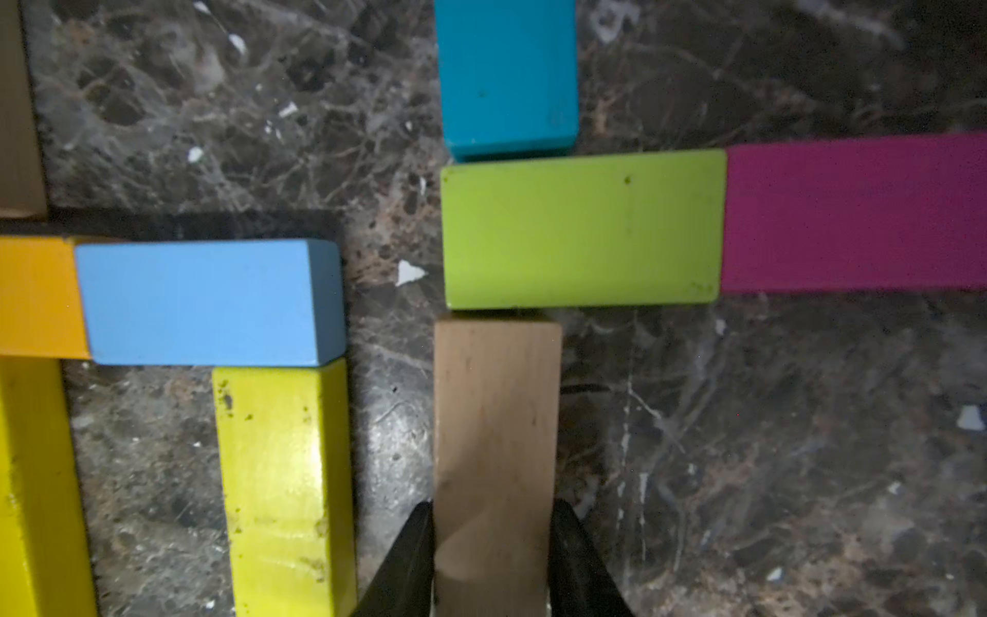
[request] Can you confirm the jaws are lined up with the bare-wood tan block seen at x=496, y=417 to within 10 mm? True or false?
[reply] false
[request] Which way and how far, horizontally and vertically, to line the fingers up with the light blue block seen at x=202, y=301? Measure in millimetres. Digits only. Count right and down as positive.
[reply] (-71, -53)
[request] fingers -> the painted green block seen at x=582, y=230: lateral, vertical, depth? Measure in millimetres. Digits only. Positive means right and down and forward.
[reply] (20, -70, 13)
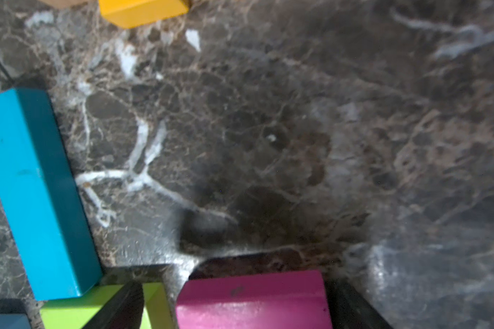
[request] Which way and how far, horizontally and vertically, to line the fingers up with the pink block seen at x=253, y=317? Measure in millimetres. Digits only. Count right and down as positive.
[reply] (7, 0)
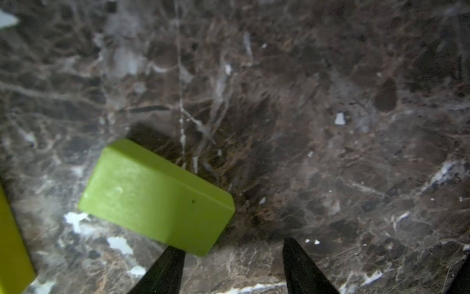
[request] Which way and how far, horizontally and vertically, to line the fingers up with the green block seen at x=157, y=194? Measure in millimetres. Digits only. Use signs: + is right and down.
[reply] (-33, -41)
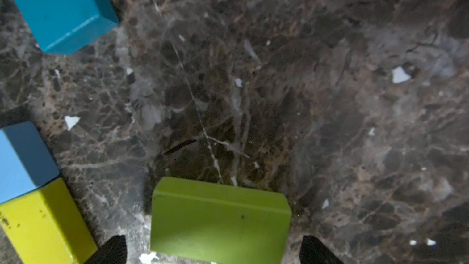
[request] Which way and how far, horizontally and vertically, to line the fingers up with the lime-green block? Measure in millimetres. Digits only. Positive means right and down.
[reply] (3, -12)
